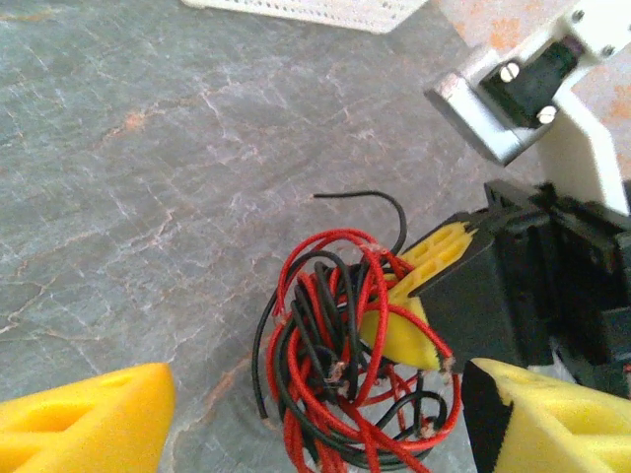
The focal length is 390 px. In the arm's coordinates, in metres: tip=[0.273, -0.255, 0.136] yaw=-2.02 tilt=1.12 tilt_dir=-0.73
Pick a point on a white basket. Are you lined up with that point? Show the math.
White basket: pixel (369, 15)
Where the gripper would land if lowered vertically: (193, 437)
Error right in the picture ≈ 0.113 m
Error up in the picture ≈ 0.423 m
Picture right, in the arm's axes = (cos(yaw), sin(yaw)) = (cos(-2.02), sin(-2.02)) = (-0.434, -0.901)
Picture up, in the arm's axes = (-sin(yaw), cos(yaw)) = (0.901, -0.434)
Move = error right · picture right + error up · picture up = 0.113 · (-0.434, -0.901) + 0.423 · (0.901, -0.434) = (0.332, -0.285) m
Target = tip + move = (0.273, -0.255) + (0.332, -0.285) = (0.605, -0.540) m
Distance to move = √(0.332² + (-0.285)²) = 0.438 m
Lined up (within 0.02 m)? 0.438 ≥ 0.02, so no
